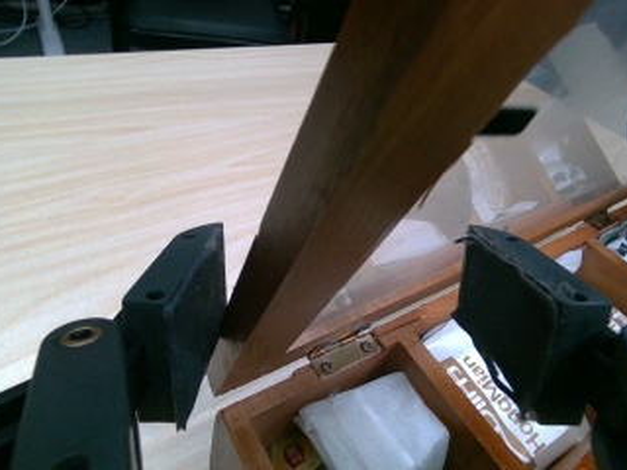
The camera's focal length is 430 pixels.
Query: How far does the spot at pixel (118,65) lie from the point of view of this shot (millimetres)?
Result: 333 mm.
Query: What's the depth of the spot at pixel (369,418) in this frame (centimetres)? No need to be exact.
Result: 13 cm from the camera.
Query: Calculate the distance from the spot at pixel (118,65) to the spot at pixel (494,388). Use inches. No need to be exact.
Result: Roughly 13 in in a straight line.
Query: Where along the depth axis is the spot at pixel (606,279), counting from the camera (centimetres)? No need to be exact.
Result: It's 20 cm away.
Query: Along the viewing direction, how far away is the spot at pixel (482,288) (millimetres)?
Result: 93 mm or so.
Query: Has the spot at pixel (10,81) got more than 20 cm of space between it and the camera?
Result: yes
